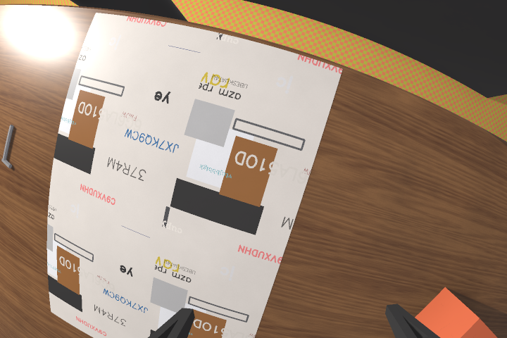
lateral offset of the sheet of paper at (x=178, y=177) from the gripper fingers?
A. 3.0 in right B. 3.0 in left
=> B
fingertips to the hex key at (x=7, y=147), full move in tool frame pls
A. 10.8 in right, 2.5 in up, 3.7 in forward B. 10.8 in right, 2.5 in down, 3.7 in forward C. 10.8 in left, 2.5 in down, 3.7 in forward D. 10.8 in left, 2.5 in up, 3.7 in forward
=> D
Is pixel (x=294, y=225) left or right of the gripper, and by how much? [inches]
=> 0.2 in right
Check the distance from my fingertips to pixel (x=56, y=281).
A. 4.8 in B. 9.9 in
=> B
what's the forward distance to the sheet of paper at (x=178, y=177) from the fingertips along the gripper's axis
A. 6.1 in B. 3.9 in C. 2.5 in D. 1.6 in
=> B
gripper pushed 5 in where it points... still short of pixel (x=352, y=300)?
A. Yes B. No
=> B
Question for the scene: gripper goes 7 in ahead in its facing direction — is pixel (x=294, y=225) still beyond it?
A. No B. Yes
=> A
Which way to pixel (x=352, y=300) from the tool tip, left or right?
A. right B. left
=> A
